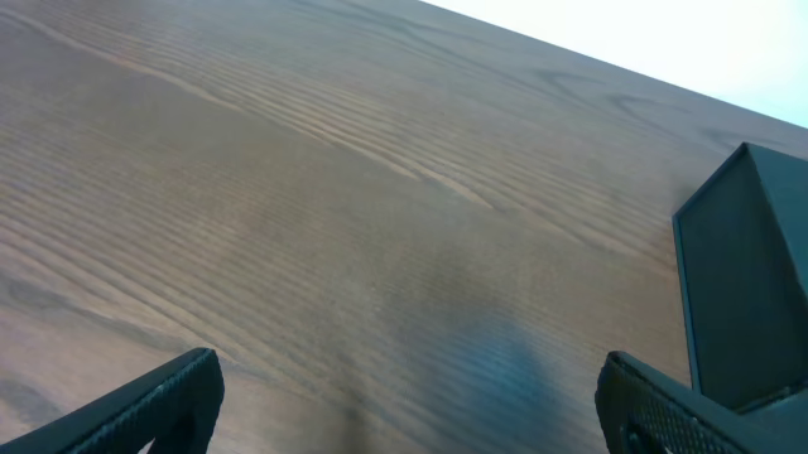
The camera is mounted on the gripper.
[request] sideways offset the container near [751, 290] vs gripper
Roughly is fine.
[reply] 20cm right
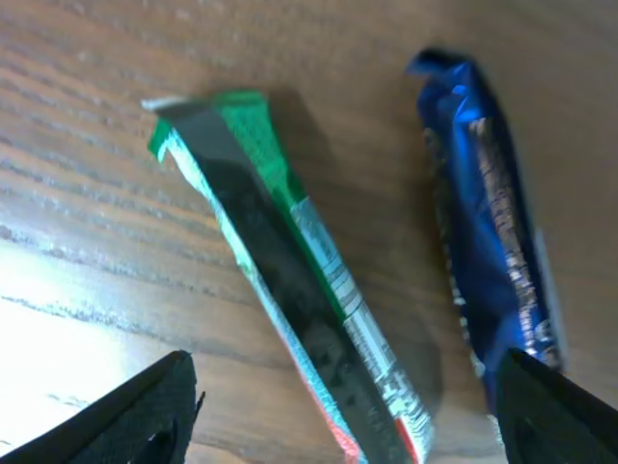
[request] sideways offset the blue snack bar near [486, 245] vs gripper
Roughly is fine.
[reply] 4cm right
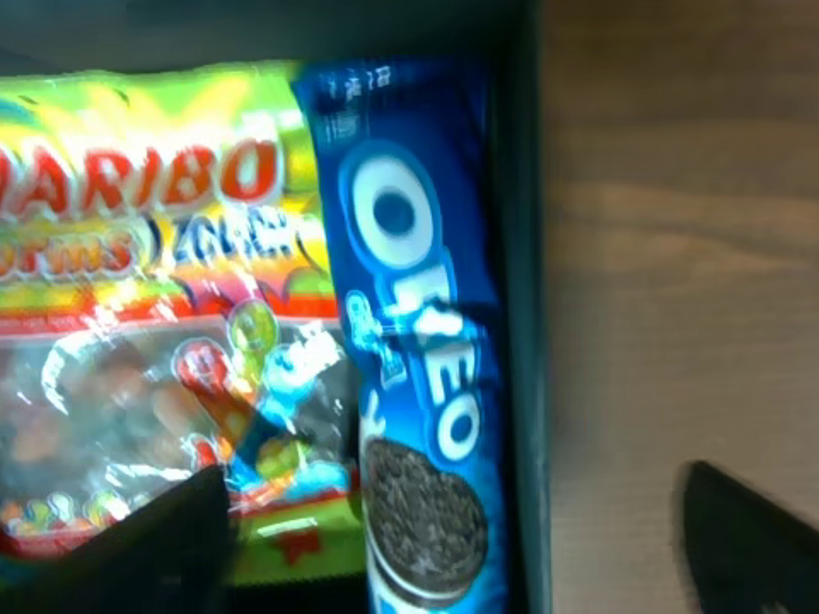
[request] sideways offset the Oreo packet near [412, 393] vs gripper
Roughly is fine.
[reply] 1cm left
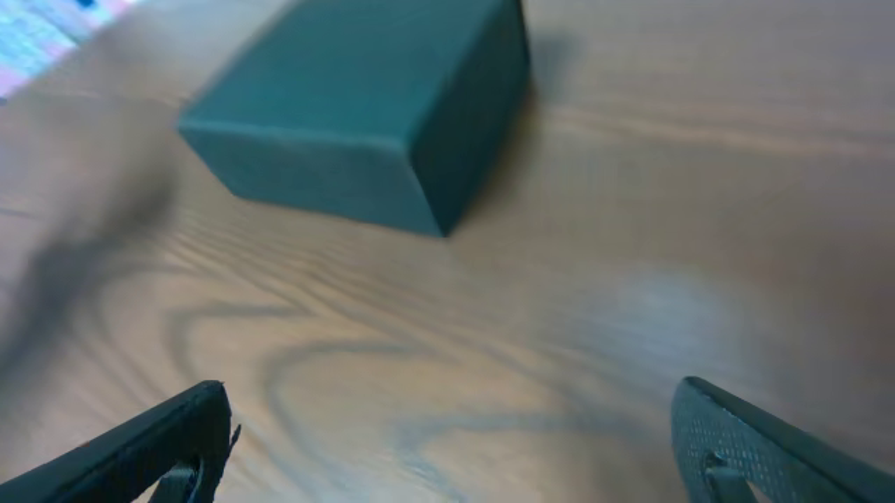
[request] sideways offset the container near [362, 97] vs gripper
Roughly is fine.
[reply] 5cm left
